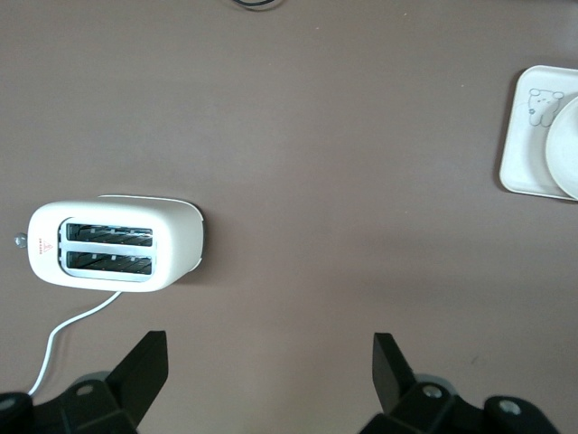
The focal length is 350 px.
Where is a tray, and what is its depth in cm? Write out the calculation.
Position in the image: (523, 136)
Edges: (537, 196), (539, 65)
Apparent size = sqrt((539 - 537)**2 + (196 - 65)**2) = 131 px
Physical size ~ 22.8 cm
Depth = focal length * physical size / apparent size = 350 * 22.8 / 131 = 60.9 cm
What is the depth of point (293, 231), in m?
0.654
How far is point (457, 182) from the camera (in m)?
0.637
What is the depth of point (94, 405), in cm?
9.7
